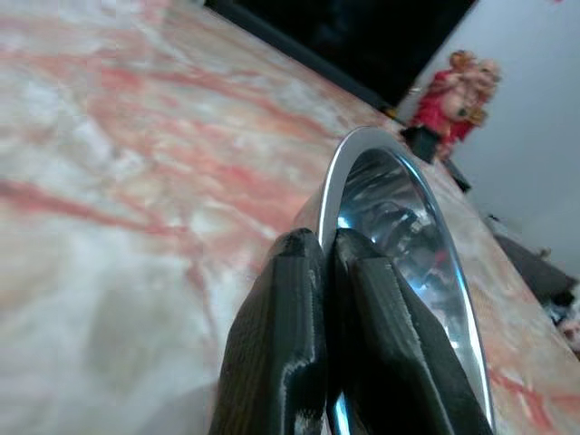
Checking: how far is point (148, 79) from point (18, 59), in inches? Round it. The distance is about 5 inches.
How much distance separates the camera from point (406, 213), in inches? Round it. The camera is 8 inches from point (406, 213).
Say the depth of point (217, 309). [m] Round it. 0.23 metres, roughly.
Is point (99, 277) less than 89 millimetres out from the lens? no
